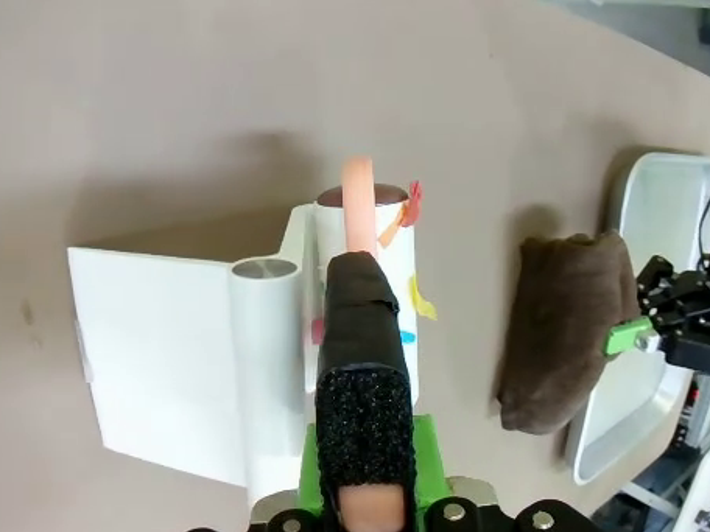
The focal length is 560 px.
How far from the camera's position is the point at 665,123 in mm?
527

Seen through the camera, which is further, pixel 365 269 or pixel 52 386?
pixel 52 386

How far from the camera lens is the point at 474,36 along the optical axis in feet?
1.086

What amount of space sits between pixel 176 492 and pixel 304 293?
6.61 inches

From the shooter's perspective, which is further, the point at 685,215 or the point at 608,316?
the point at 685,215

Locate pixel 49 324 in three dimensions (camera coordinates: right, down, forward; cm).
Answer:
(-13.6, 2.4, 22.4)

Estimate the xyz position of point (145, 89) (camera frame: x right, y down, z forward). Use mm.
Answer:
(-90, -78, 225)

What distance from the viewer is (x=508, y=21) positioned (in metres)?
0.347

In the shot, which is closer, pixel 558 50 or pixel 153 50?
pixel 153 50

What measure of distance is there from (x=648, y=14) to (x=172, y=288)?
2.847 m

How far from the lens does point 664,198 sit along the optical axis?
562 mm

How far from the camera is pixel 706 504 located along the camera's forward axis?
6.575 feet

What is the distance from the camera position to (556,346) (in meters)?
0.384

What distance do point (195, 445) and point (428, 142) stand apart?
216mm

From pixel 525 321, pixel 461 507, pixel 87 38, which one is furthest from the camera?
pixel 525 321

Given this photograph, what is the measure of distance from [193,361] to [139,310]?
0.103 ft

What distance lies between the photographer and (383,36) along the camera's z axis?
0.959 feet

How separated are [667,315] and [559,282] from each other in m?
0.086

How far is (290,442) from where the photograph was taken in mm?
199

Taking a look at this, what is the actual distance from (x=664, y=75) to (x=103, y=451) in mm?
590

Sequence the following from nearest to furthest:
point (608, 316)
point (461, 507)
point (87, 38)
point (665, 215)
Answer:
point (461, 507), point (87, 38), point (608, 316), point (665, 215)

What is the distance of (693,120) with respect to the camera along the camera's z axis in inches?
22.70

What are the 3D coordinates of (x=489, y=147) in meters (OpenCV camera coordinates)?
(0.090, -0.081, 0.366)
